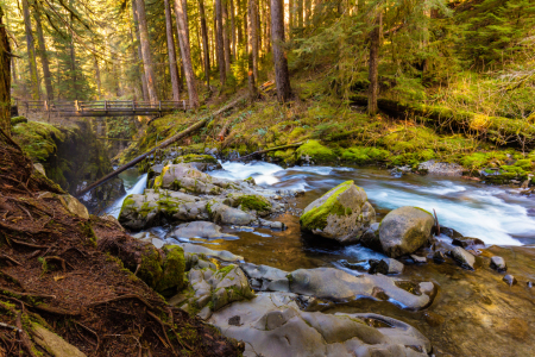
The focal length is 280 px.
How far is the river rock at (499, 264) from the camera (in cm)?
497.7
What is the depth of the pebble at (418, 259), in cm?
516.4
